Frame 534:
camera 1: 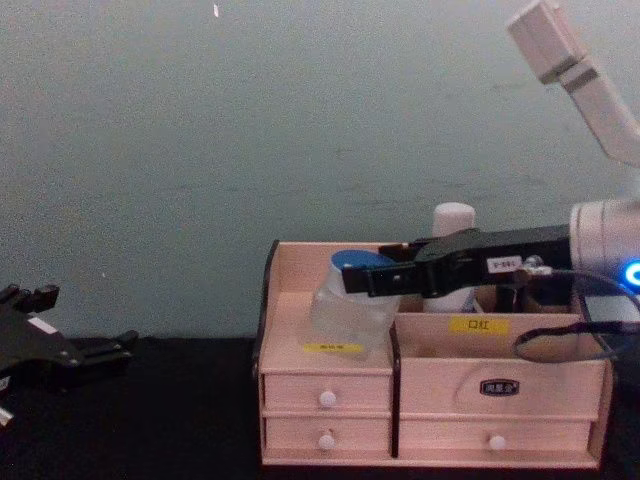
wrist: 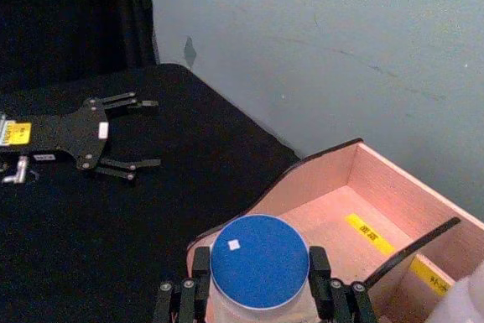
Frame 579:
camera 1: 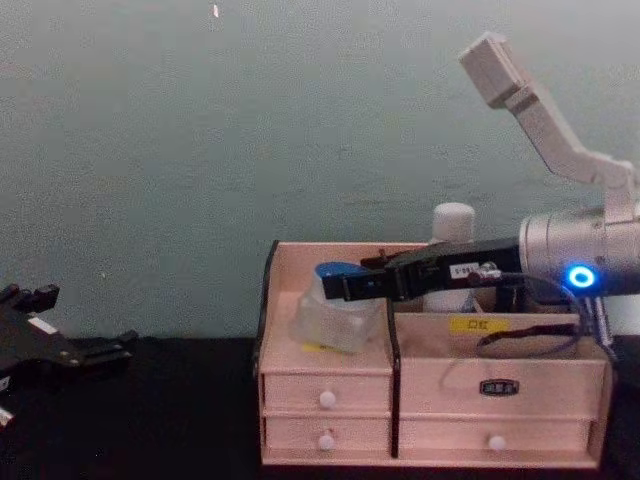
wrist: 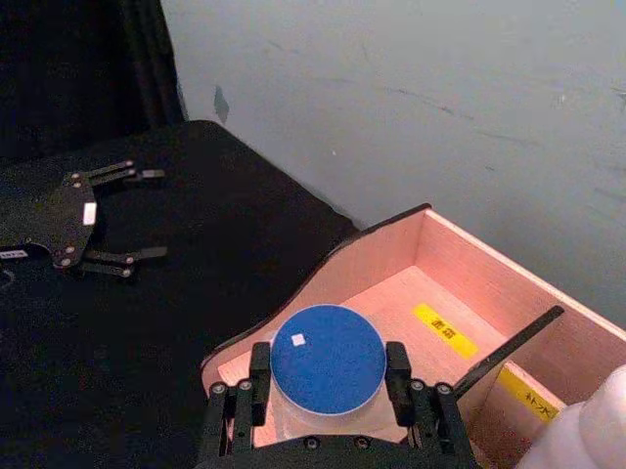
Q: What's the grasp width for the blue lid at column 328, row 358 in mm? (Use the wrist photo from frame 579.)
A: ~45 millimeters
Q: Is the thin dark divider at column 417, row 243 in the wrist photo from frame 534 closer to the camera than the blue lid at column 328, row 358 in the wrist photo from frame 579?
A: no
